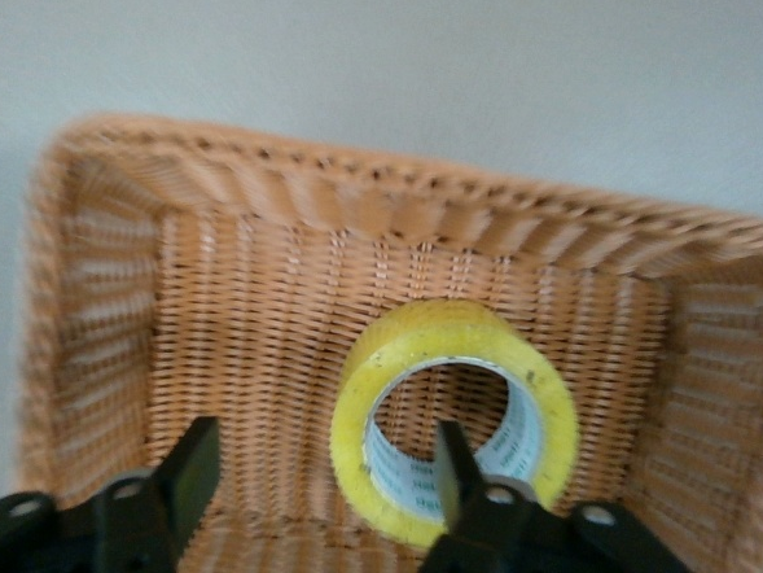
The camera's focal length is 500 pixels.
Quick one: fingertip distance to the tape located at (387, 485), in centimetres? 9.3 cm
Distance of the brown basket located at (213, 265) from the lens, in centimetres? 27.3 cm
how far left or right do the fingers have to go to be in line with the brown basket located at (213, 265)
Answer in centimetres. 6.9 cm to the left
